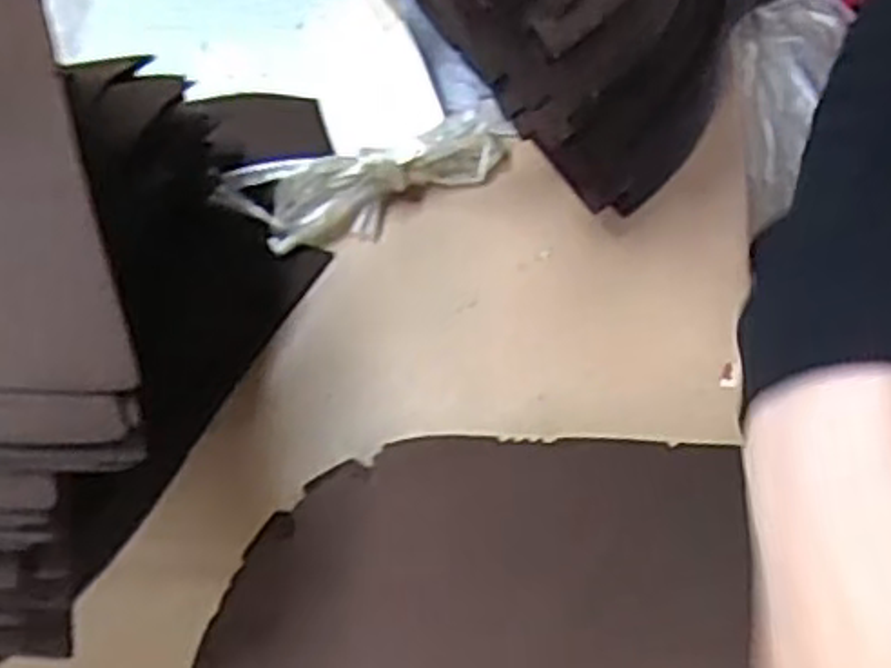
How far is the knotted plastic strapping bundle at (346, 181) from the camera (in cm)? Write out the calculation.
Endpoints: (214, 202), (510, 124)
True span ≈ 13.5 cm
Span in the image = √((510 - 214)² + (202 - 124)²) = 306 px
Focal length ≈ 1070 px
Distance = focal length × true span / span in the image = 1070 × 13.5 / 306 = 47.2 cm
